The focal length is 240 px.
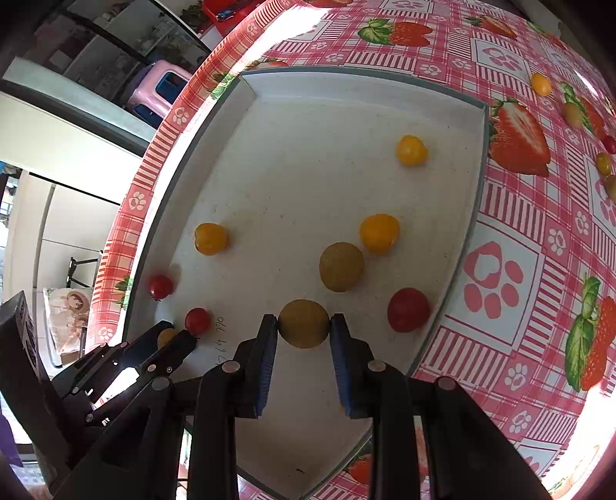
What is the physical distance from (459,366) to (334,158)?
0.156 m

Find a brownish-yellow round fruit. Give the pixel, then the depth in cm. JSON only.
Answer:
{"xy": [303, 324], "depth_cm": 11.7}

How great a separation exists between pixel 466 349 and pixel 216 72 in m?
0.321

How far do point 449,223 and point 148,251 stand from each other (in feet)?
0.733

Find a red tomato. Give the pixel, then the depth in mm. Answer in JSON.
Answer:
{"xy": [408, 309], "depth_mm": 107}

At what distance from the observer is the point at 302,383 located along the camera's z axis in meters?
0.137

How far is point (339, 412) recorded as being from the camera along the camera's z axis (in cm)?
12.5

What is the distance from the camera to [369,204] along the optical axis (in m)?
0.138

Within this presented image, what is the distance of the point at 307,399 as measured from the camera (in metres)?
0.134

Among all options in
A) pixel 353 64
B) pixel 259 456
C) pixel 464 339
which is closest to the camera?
pixel 464 339

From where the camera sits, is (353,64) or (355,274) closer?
(355,274)

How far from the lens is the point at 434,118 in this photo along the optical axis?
0.410 ft

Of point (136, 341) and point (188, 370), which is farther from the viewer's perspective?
point (188, 370)

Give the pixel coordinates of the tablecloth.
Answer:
(539,238)

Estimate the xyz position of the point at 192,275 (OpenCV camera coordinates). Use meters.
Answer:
(-0.091, 0.011, 0.182)

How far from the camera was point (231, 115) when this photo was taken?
0.596 feet

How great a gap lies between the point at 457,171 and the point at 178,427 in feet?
0.628

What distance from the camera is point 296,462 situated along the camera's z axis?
12.8 cm

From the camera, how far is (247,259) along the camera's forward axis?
6.44 inches

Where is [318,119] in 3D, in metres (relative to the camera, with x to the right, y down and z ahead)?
(0.013, -0.113, 0.161)
